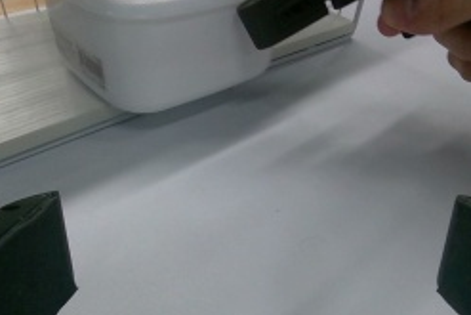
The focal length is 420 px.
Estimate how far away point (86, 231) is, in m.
0.194
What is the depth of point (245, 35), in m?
0.224
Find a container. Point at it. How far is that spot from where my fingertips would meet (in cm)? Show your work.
Where the fingertips would meet: pixel (264, 229), depth: about 11.2 cm
Container: pixel (157, 48), depth: about 20.1 cm
Ahead = object depth - fingertip depth = 20.1 - 11.2 = 8.9 cm
Right of the fingertips: about -4.4 cm
Down from the fingertips: about -8.6 cm
Straight-line distance = sqrt(ahead^2 + right^2 + down^2) = sqrt(8.9^2 + (-4.4)^2 + (-8.6)^2) = 13.1 cm
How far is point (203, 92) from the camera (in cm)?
23.3
